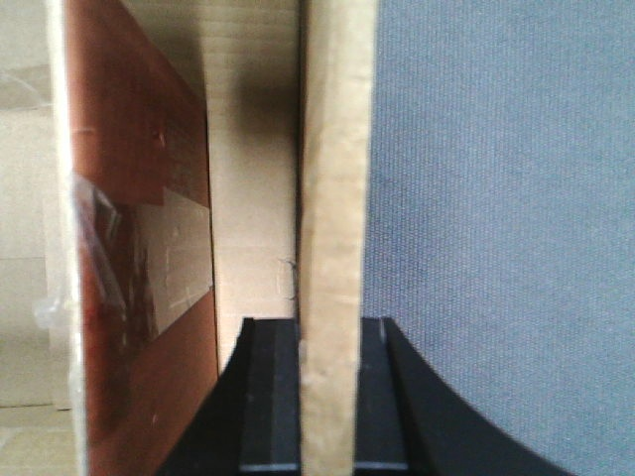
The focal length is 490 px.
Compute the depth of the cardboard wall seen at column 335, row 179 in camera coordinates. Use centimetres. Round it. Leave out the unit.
7
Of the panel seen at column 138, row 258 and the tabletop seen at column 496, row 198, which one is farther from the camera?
tabletop
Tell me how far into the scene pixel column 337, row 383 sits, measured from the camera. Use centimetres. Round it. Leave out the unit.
8
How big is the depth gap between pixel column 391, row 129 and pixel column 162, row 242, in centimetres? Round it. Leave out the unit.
13
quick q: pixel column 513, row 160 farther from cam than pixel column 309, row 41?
Yes
